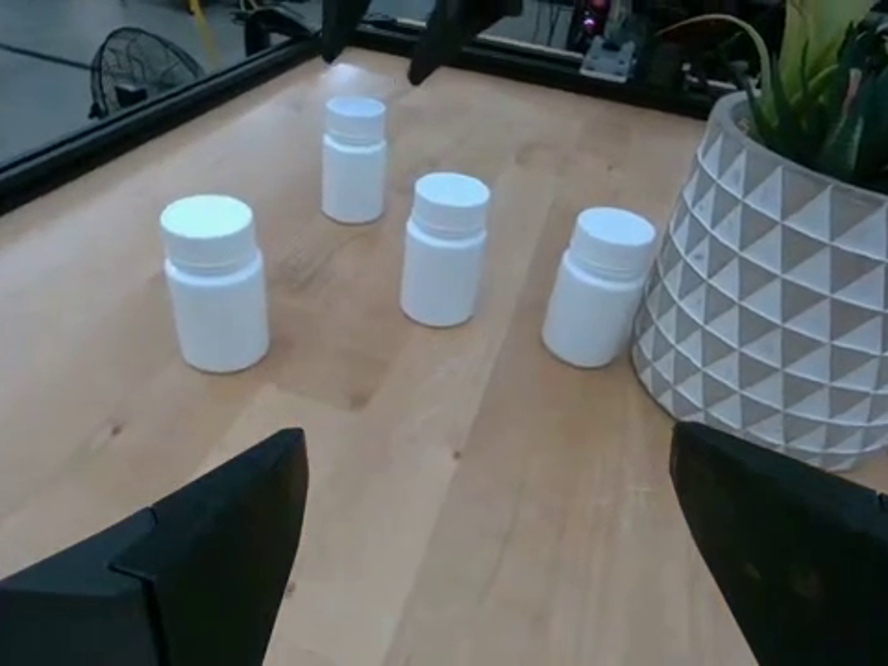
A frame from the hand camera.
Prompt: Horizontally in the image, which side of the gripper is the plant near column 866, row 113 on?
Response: Right

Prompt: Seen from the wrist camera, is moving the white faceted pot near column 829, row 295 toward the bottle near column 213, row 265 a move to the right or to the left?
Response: Left

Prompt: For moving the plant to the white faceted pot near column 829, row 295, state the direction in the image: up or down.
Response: Down

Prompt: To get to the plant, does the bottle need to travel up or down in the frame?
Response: Up

